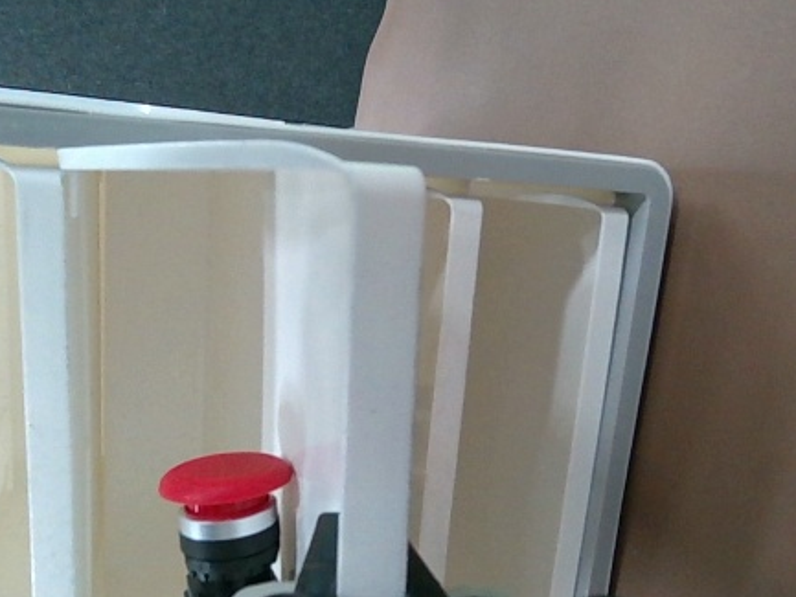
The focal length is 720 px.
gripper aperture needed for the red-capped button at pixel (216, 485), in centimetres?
It's about 3.7 centimetres across.
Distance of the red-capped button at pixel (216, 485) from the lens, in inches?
I'd say 8.2 inches.
